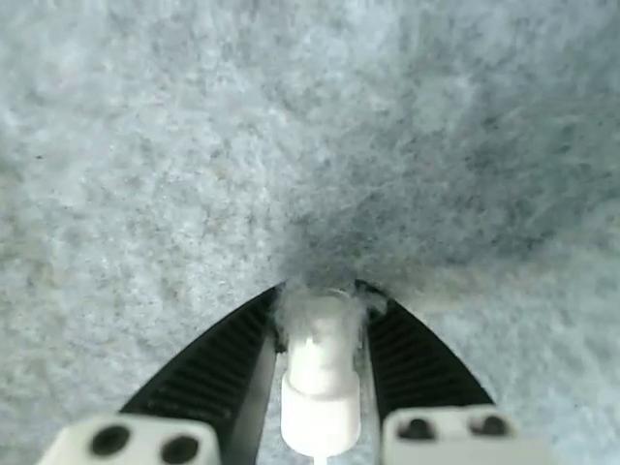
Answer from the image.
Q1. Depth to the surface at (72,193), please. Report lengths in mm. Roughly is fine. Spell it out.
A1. one hundred ten millimetres

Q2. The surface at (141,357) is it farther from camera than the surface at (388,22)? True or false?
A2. true

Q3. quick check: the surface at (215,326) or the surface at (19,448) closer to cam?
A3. the surface at (215,326)

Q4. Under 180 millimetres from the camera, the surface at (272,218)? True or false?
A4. true

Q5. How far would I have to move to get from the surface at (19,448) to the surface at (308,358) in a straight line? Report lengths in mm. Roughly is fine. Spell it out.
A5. one hundred thirteen millimetres

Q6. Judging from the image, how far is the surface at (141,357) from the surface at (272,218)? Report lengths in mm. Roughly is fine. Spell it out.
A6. sixty-two millimetres

